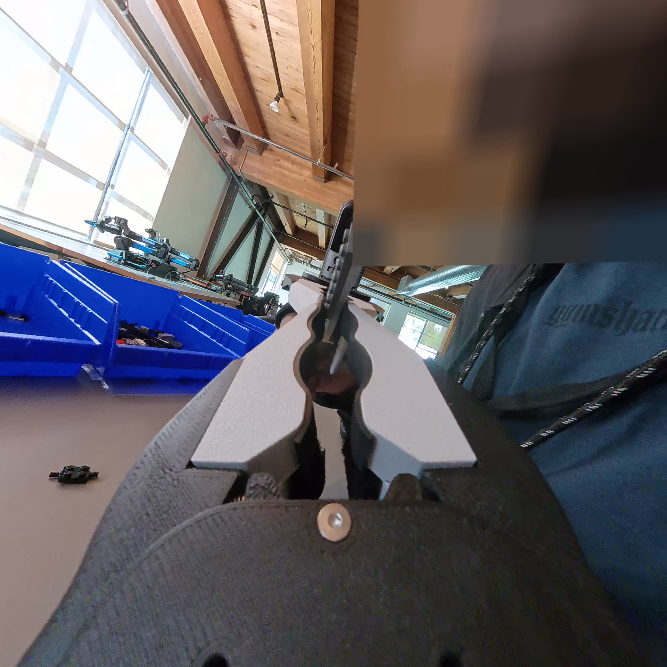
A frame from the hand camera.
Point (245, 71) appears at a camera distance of 3.57 metres.
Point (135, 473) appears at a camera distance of 0.06 metres.
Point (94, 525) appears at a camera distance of 0.19 metres.
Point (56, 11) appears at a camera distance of 2.19 metres.
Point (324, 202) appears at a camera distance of 4.95 metres.
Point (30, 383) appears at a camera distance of 0.30 metres.
